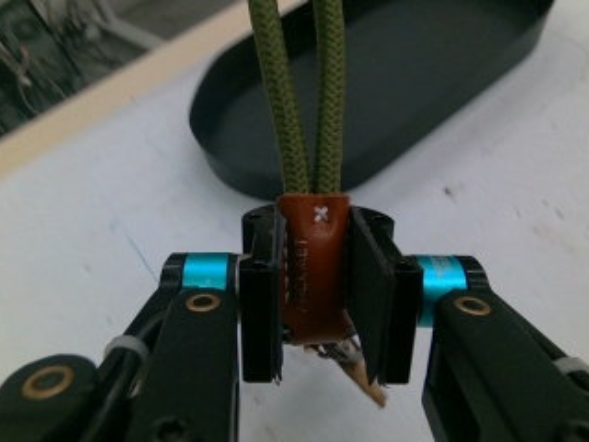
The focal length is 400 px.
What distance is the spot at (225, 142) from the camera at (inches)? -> 12in
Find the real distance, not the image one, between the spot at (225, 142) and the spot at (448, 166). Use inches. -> 6in
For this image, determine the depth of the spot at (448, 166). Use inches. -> 10in
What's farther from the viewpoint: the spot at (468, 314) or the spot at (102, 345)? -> The spot at (102, 345)
